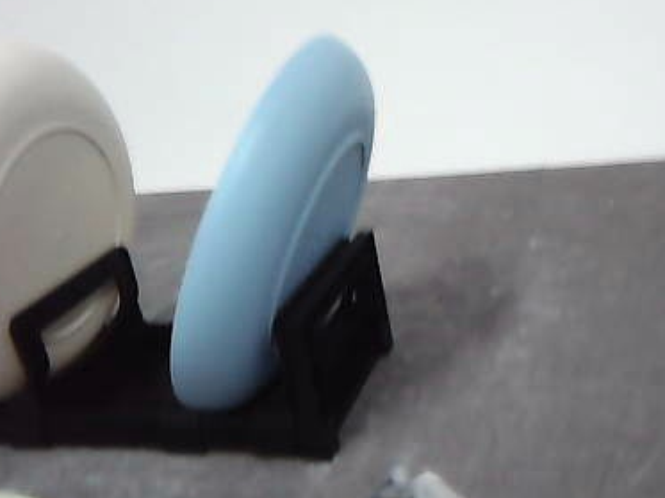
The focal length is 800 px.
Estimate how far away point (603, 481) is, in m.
0.357
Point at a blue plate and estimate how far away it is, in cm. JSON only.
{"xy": [289, 186], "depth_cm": 32.5}
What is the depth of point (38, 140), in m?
0.400
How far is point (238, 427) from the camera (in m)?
0.405
